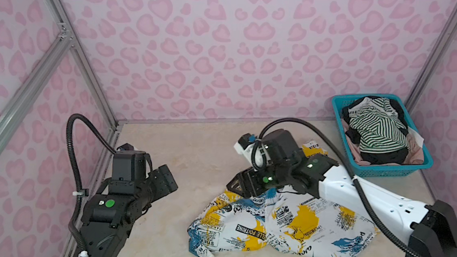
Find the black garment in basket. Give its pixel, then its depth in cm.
(394, 156), 97.9 cm
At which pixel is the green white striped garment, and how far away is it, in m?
(378, 125), 1.001 m
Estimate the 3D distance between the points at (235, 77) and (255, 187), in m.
0.542
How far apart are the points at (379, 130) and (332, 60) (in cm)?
29.3
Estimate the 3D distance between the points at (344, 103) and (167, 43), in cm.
69.2
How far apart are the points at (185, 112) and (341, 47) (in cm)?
63.9
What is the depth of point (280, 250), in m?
0.872
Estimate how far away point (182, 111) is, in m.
1.245
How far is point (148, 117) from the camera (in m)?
1.265
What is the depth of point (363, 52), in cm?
104.0
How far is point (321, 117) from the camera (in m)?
1.273
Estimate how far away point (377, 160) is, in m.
0.971
